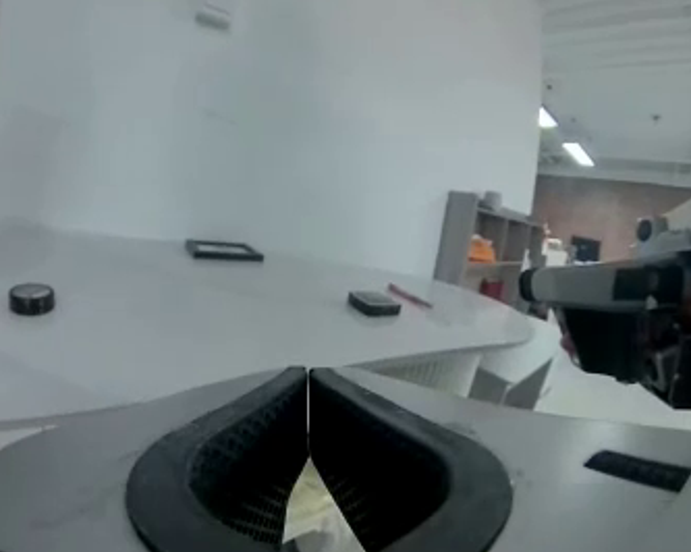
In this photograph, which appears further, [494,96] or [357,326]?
[494,96]

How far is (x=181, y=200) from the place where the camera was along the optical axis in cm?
65.0

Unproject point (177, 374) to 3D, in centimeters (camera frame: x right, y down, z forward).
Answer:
(-13.7, 8.7, 24.0)

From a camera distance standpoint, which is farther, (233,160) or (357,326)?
(233,160)

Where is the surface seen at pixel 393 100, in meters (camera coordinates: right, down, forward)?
(0.176, -0.583, 0.953)

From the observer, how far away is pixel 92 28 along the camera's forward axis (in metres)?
0.398

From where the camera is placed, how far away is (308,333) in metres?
0.380

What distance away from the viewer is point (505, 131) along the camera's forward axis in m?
1.469

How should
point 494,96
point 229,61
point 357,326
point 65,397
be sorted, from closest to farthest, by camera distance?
point 65,397 < point 357,326 < point 229,61 < point 494,96

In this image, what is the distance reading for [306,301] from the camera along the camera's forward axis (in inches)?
19.27

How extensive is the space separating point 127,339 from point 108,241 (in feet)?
1.329

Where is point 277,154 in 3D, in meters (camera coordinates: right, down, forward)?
(-0.176, -0.317, 0.762)

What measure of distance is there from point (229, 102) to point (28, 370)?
691mm

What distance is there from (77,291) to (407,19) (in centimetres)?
124.6

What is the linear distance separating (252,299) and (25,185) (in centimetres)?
55.5

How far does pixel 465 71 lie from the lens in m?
1.159

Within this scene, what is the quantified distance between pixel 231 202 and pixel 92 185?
32.9 cm

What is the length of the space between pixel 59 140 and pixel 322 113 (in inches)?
26.55

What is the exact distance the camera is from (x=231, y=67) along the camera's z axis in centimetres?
61.7

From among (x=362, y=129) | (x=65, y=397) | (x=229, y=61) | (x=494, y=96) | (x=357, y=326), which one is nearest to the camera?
(x=65, y=397)

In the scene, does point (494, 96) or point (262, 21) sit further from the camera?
point (494, 96)

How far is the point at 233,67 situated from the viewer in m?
0.619

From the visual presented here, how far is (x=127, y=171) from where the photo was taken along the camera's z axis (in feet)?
1.822
